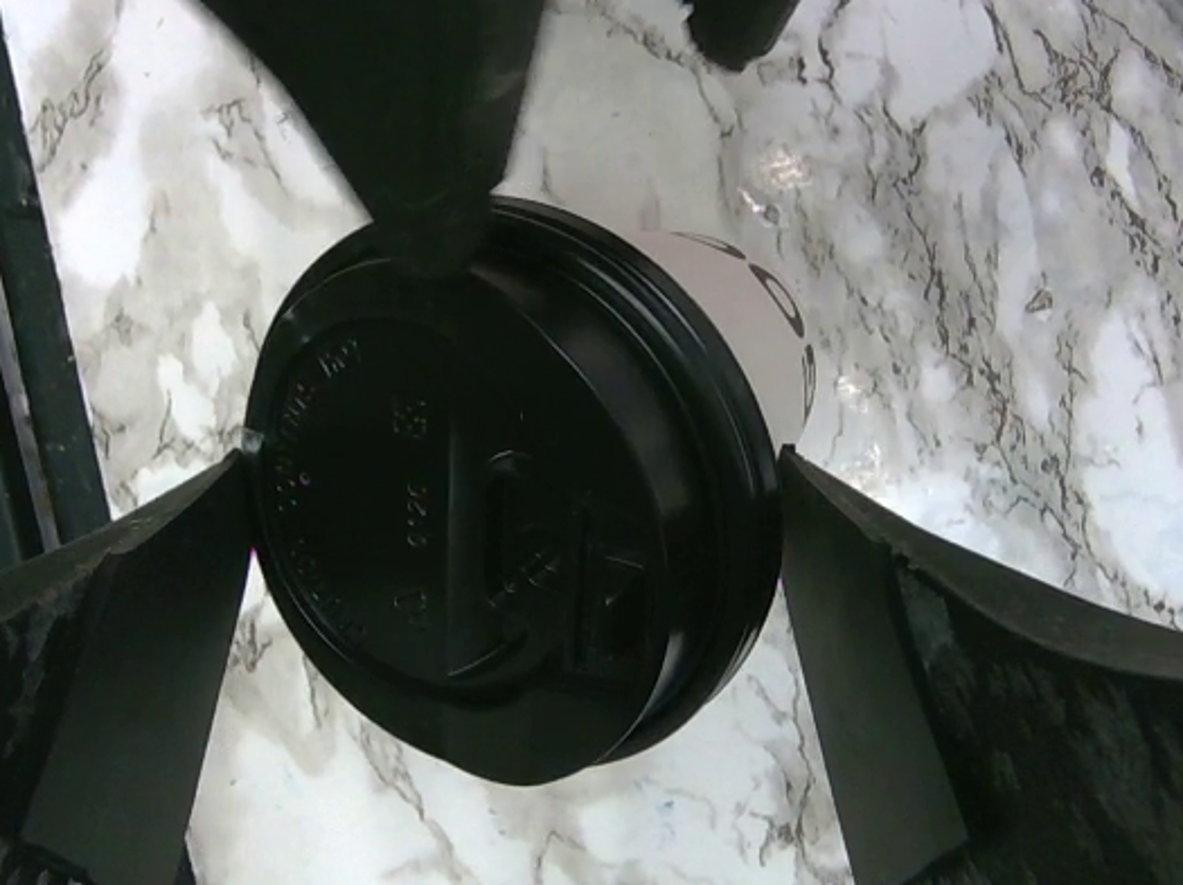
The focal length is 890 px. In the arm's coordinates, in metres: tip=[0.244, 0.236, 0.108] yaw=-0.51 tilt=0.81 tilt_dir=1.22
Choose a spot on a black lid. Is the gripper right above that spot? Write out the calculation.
Black lid: pixel (514, 476)
Going straight down, the gripper lands at: (513, 484)
Error right in the picture: about 0.007 m
Error up in the picture: about 0.006 m
Picture right, in the arm's axes = (cos(yaw), sin(yaw)) = (cos(-0.51), sin(-0.51)) = (0.873, -0.488)
Picture up, in the arm's axes = (-sin(yaw), cos(yaw)) = (0.488, 0.873)
Move = error right * picture right + error up * picture up = 0.007 * (0.873, -0.488) + 0.006 * (0.488, 0.873) = (0.009, 0.002) m
Goal = tip + move = (0.244, 0.236) + (0.009, 0.002) = (0.253, 0.238) m
Distance to move = sqrt(0.009^2 + 0.002^2) = 0.009 m
Lined up (within 0.02 m)? 0.009 < 0.02, so yes
